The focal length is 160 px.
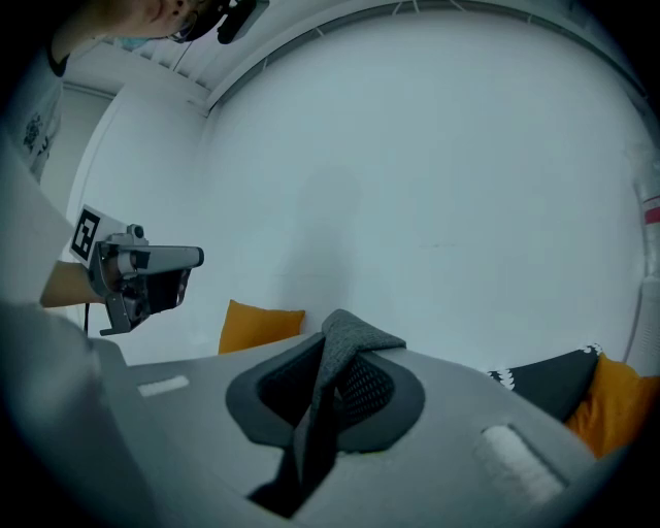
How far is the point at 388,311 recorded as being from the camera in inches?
16.57

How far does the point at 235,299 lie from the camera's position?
734 mm

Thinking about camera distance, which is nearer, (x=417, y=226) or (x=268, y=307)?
(x=417, y=226)

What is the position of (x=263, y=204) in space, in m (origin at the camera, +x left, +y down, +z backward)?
(0.307, -0.259, -0.655)

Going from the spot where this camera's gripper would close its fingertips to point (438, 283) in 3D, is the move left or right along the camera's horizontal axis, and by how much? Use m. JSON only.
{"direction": "right", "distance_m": 0.289}

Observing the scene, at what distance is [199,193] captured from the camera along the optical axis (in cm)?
103.3

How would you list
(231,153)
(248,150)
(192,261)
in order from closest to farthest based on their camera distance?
(192,261) → (248,150) → (231,153)

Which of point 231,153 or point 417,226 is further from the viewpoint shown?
point 231,153

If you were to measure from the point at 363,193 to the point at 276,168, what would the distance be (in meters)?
0.44

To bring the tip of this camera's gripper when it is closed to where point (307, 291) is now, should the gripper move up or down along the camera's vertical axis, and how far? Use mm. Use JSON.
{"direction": "down", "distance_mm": 51}

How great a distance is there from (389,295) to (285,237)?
0.43m

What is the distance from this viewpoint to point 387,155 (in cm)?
41.7

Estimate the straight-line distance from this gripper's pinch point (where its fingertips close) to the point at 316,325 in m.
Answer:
0.45

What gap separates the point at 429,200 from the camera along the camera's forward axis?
36.9cm

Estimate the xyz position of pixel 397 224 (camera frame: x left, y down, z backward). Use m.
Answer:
(-0.186, -0.105, -0.411)

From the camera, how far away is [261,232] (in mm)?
655

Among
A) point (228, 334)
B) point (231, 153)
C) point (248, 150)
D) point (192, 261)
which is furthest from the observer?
point (231, 153)

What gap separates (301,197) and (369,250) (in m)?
0.33

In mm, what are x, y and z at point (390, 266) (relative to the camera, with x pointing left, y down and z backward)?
(-166, 14, -421)

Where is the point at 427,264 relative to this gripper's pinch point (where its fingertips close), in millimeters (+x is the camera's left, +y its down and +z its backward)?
(-262, -45, -269)

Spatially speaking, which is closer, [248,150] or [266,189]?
[266,189]

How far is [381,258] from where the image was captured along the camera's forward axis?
1.419ft

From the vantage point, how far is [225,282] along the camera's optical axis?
779mm

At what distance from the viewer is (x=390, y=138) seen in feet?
1.34

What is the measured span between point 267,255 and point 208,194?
0.85 metres

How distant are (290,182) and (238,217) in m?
0.37

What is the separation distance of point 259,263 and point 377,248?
0.50 m
